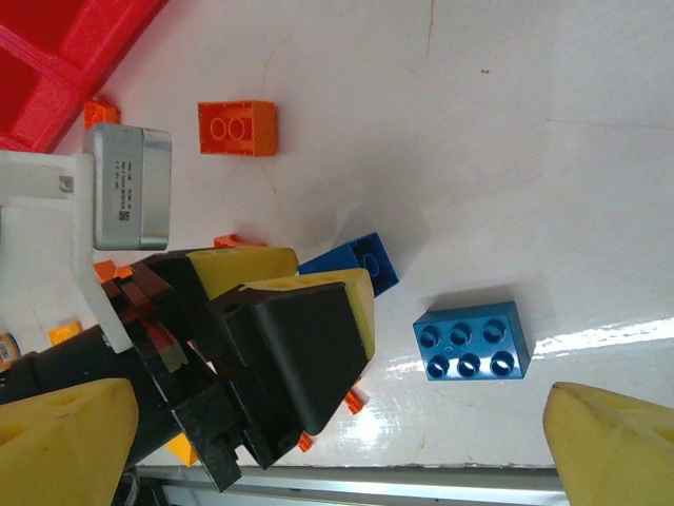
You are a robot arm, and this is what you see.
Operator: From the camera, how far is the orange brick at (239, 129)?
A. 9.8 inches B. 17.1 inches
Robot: A
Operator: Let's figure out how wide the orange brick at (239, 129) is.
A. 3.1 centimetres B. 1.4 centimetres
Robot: A
